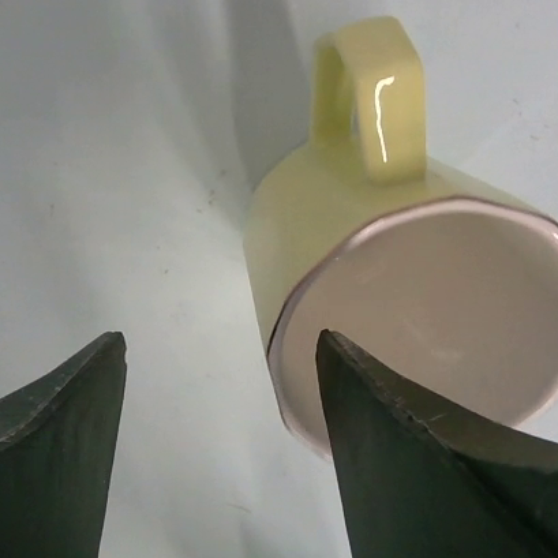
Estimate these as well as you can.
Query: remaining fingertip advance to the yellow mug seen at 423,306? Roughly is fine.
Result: 0.03 m
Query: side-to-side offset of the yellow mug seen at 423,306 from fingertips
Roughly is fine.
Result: Right by 0.07 m
